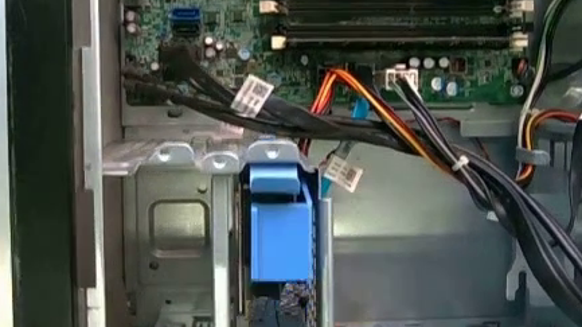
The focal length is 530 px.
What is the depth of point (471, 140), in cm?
33.7
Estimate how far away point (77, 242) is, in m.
0.167
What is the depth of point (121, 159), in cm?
19.6
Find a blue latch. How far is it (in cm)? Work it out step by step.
Pixel: (284, 210)
Opposite edges: (281, 164), (283, 281)
Span in pixels = √((283 − 281)² + (281 − 164)²) = 117 px
Physical span ≈ 4.0 cm
Distance = focal length × physical span ÷ span in pixels = 530 × 4.0 ÷ 117 = 18.1 cm
